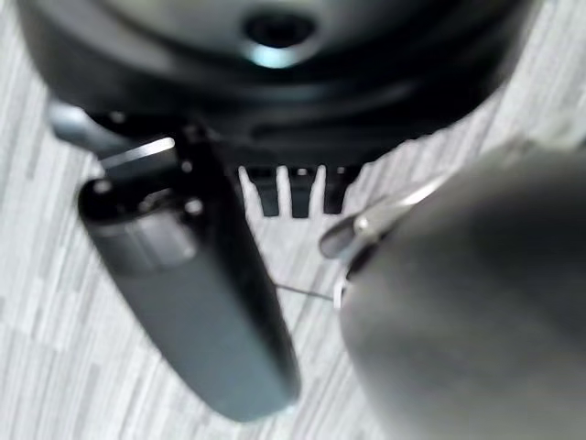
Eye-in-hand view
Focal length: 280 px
Find the depth of the spot at (81, 114).
[A] 75 mm
[B] 50 mm
Answer:
B
Depth of the spot at (485, 383) from the viewer?
[A] 103 mm
[B] 157 mm
[C] 68 mm
Answer:
A
distance from camera to the spot at (386, 335)?
[A] 149 mm
[B] 71 mm
Answer:
A
At what distance from the camera does the spot at (478, 246) appear?
[A] 57 mm
[B] 27 mm
[C] 119 mm
Answer:
C
distance from camera to the spot at (48, 350)?
[A] 354 mm
[B] 1472 mm
[C] 722 mm
Answer:
C
Please identify which of the spot at (41, 423) and the spot at (484, 375) is nearest the camera.
[A] the spot at (41, 423)
[B] the spot at (484, 375)
Answer:
B
What's the 3D distance the spot at (478, 246) to the spot at (48, 350)?
[A] 991 mm
[B] 1846 mm
Answer:
A
